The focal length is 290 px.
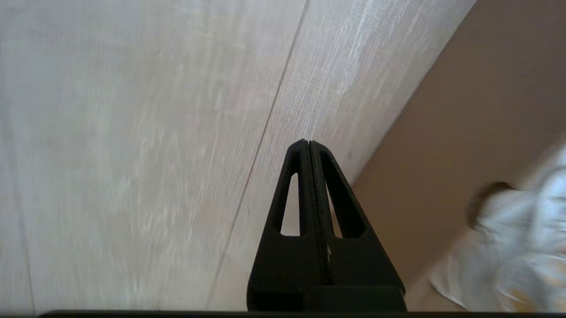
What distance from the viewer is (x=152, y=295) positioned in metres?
0.342

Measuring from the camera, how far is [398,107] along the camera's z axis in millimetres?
243

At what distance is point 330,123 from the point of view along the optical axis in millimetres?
250

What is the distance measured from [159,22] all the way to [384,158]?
0.663 feet

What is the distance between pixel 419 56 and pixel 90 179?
29.8 centimetres

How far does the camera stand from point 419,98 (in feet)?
0.738

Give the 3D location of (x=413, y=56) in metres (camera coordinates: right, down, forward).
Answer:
(0.103, -0.083, 0.225)

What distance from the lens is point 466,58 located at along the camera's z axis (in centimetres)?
19.3

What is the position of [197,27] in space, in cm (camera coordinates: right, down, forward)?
(-6.1, -9.6, 20.3)

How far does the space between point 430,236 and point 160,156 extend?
0.717ft

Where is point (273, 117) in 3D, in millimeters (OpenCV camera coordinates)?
(-7, -38, 243)

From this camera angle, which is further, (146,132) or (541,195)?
(146,132)

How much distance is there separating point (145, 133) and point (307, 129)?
13.7 cm

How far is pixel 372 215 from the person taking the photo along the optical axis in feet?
0.766

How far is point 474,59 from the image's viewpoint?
18.6cm

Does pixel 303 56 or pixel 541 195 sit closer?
pixel 541 195

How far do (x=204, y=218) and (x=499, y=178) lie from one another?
24.4 centimetres

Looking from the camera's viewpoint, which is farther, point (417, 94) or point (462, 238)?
point (417, 94)

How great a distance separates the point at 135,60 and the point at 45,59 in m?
0.062

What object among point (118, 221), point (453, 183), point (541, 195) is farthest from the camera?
point (118, 221)

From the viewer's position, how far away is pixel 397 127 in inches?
9.47

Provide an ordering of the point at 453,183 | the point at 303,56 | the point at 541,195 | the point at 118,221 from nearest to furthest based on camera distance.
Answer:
1. the point at 541,195
2. the point at 453,183
3. the point at 303,56
4. the point at 118,221

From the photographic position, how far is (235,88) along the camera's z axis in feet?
0.746
